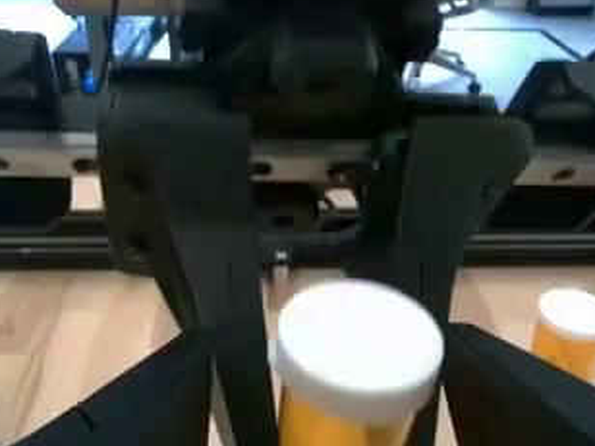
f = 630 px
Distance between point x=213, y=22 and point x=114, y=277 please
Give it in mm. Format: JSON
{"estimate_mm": 428}

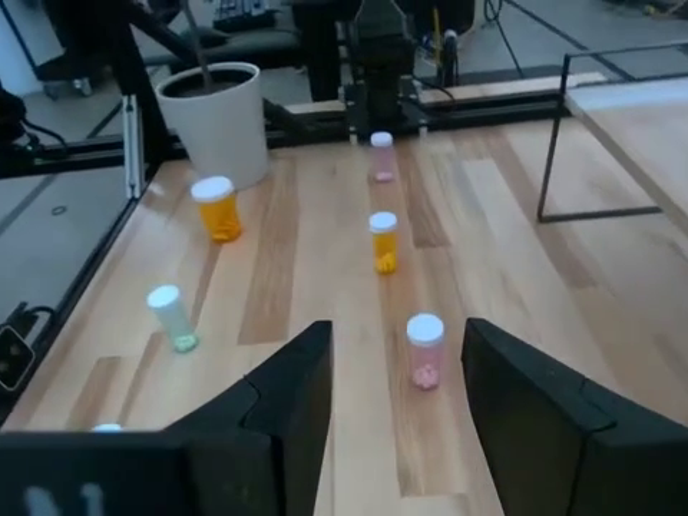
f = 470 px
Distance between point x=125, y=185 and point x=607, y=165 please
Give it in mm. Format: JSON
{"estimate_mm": 684}

